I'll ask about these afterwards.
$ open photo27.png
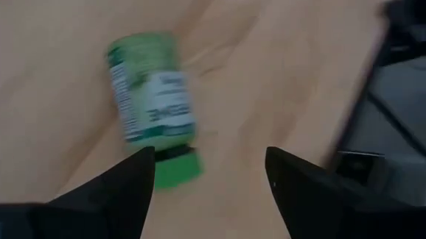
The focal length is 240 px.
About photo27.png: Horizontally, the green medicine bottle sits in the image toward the left.
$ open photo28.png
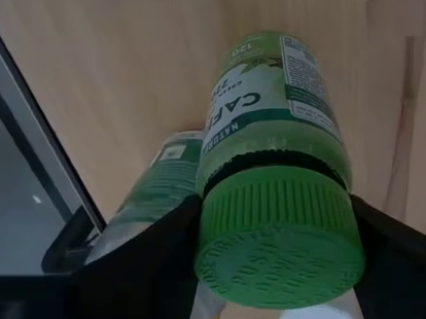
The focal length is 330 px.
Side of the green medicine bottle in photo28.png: right.
